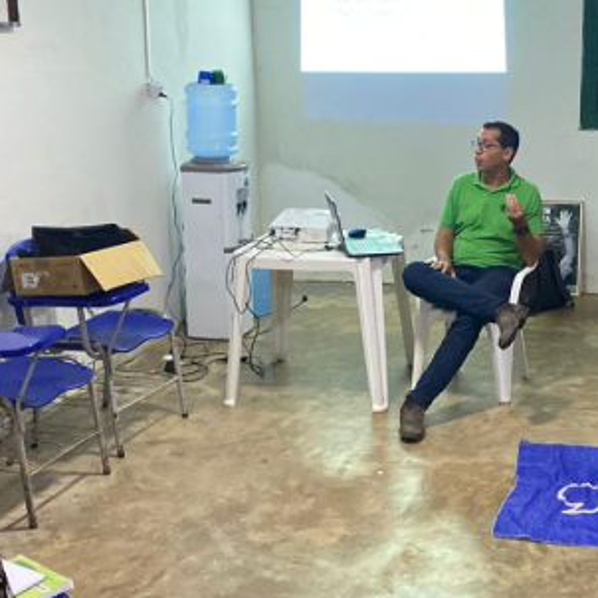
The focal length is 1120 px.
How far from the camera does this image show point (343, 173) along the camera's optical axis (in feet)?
24.4

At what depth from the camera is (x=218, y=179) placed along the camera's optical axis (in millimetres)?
6024

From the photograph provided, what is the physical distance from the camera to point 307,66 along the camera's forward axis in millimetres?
7345

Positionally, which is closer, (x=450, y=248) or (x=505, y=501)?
(x=505, y=501)

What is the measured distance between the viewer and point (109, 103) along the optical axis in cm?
567

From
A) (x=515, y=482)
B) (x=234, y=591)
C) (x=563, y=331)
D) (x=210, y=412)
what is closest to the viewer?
(x=234, y=591)

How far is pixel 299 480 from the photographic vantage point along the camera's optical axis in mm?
4392

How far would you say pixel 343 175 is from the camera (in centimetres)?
744

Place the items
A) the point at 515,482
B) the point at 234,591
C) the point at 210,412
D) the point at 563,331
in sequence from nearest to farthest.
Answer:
the point at 234,591, the point at 515,482, the point at 210,412, the point at 563,331

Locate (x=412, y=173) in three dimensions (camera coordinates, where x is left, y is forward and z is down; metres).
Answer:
(-0.74, 7.28, -0.82)

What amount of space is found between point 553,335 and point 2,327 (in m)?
3.02

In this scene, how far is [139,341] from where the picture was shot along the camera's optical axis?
4.68 metres

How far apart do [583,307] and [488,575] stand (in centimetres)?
353

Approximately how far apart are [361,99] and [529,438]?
10.5ft

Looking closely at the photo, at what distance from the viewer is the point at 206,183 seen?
606cm

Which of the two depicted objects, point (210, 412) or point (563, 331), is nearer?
point (210, 412)

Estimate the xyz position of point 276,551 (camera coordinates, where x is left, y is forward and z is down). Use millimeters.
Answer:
(76, 3815, 856)

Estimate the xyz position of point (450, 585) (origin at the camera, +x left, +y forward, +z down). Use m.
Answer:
(-0.48, 3.55, 0.91)

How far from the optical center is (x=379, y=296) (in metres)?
5.24

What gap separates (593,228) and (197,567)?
421 cm

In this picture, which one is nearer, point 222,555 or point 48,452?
point 222,555

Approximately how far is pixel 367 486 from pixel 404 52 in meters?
3.63

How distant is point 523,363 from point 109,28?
8.71 ft
